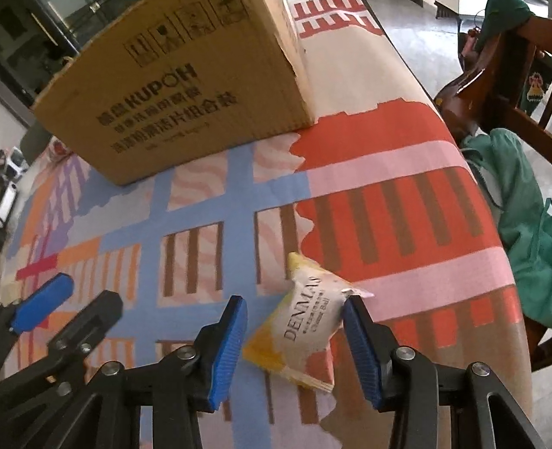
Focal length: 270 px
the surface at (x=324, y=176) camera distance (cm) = 18.3
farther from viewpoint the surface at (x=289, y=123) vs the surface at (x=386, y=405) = surface at (x=289, y=123)
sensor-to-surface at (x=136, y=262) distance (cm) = 21.3
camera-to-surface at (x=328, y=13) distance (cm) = 32.6
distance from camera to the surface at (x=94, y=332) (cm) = 10.1
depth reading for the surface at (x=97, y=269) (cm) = 23.3
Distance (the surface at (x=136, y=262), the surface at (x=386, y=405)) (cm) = 21.9
